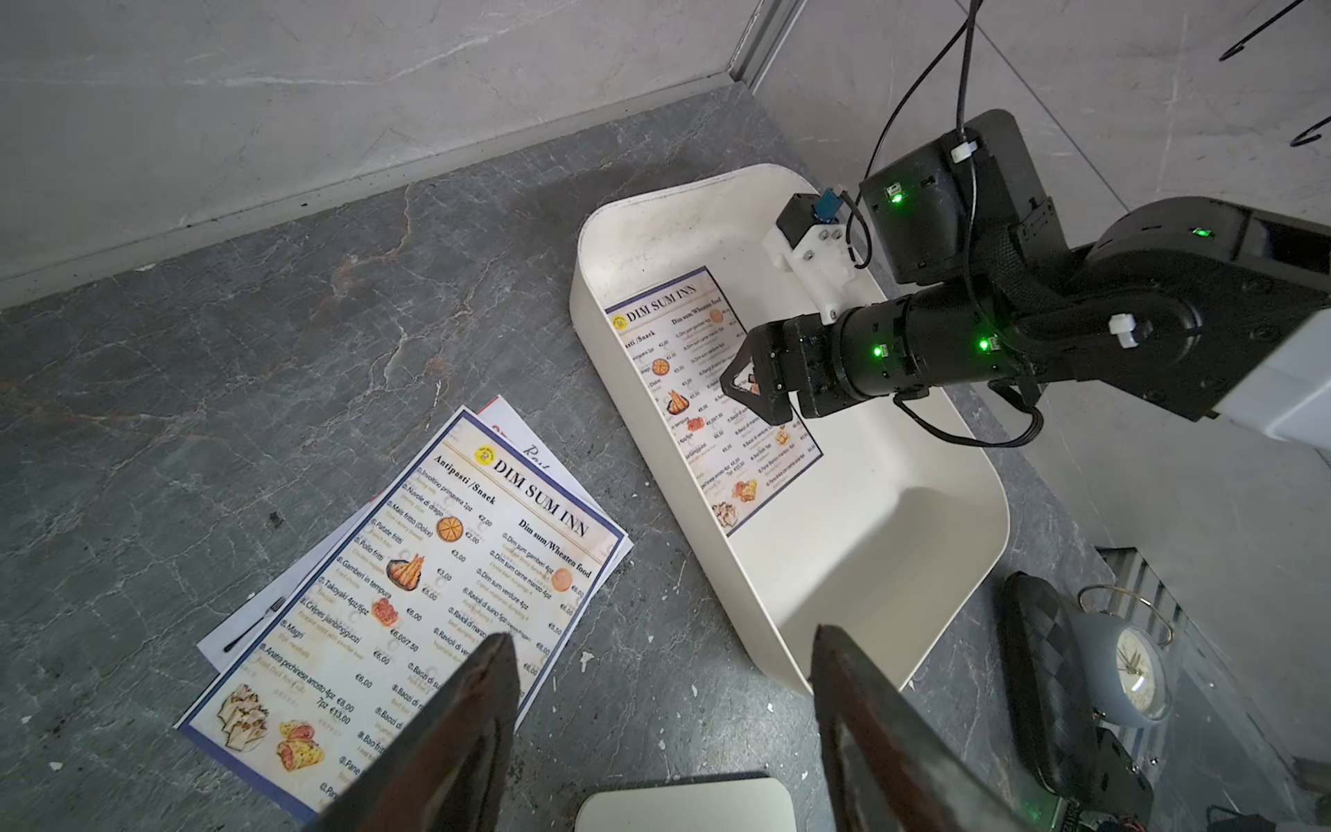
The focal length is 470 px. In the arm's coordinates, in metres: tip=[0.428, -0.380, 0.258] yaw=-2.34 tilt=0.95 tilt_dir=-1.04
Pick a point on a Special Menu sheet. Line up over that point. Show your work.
Special Menu sheet: pixel (478, 552)
Spot straight below the gripper: (534, 636)
Error right in the picture ≈ -0.040 m
Error up in the picture ≈ 0.046 m
Picture right, in the arm's axes = (cos(yaw), sin(yaw)) = (cos(-2.34), sin(-2.34)) = (-0.696, -0.718)
Picture up, in the arm's axes = (-sin(yaw), cos(yaw)) = (0.718, -0.696)
Move = error right × picture right + error up × picture up = -0.040 × (-0.696, -0.718) + 0.046 × (0.718, -0.696) = (0.061, -0.003) m
Goal = tip + move = (0.428, -0.380) + (0.061, -0.003) = (0.489, -0.383) m
Distance to move = √(0.061² + (-0.003)²) = 0.061 m
Lined up to begin with (within 0.02 m)? 0.061 ≥ 0.02, so no
